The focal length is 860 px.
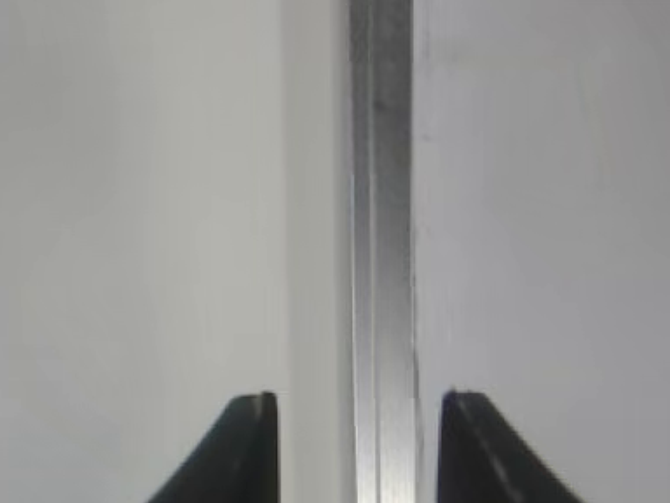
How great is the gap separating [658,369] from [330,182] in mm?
119

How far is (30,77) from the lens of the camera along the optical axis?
0.798ft

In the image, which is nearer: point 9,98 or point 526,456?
point 526,456

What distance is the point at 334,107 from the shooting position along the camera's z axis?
0.819 ft

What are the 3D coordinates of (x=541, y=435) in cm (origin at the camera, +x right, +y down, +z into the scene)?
(6.5, 5.8, 27.3)

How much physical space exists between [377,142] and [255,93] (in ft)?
0.126

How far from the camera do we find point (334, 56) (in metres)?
0.247

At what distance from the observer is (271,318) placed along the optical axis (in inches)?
10.28

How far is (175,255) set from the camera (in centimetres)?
25.6

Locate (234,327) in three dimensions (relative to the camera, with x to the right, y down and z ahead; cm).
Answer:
(-3.0, 2.3, 26.1)

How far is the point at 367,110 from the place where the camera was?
250mm

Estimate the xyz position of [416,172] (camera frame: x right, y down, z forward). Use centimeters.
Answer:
(2.4, -2.4, 25.4)

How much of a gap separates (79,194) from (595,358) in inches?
6.48

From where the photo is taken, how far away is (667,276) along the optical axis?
10.43 inches

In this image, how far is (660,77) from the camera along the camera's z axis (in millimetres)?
253

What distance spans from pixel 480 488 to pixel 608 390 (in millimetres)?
193

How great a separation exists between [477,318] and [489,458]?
6.66 inches

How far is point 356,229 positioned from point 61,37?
0.329 feet

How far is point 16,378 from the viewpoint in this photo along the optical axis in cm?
26.0

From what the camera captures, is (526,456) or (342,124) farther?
(342,124)
